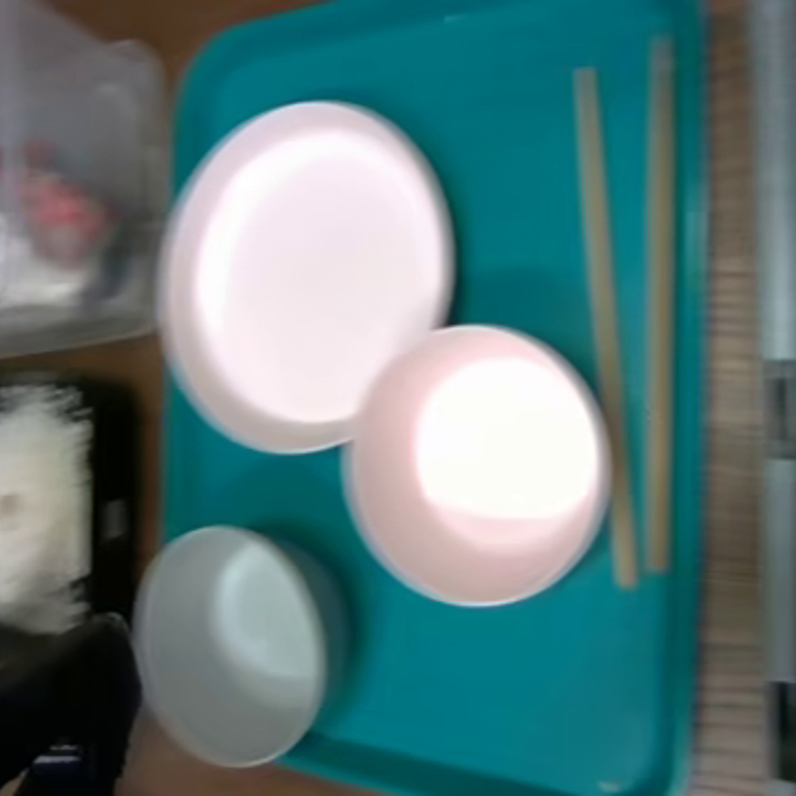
TCP to the chopstick at 584,78, side/vertical/depth components?
a. right by 2.0 inches, then down by 2.6 inches, then forward by 11.6 inches b. right by 2.0 inches, then up by 2.6 inches, then forward by 11.6 inches c. left by 2.0 inches, then down by 2.6 inches, then forward by 11.6 inches d. left by 2.0 inches, then up by 2.6 inches, then forward by 11.6 inches
Answer:
b. right by 2.0 inches, then up by 2.6 inches, then forward by 11.6 inches
Quick check: fingertips to the white bowl at 476,452, along the approach axis, how far?
a. 2.7 inches b. 1.5 inches c. 5.0 inches d. 9.2 inches
Answer:
d. 9.2 inches
